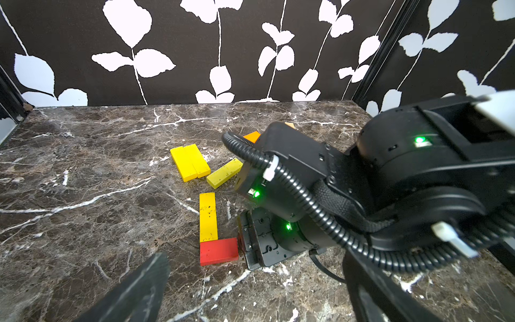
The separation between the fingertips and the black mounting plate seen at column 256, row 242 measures 13 cm.
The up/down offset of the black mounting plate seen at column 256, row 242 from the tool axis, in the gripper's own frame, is 10 cm down.
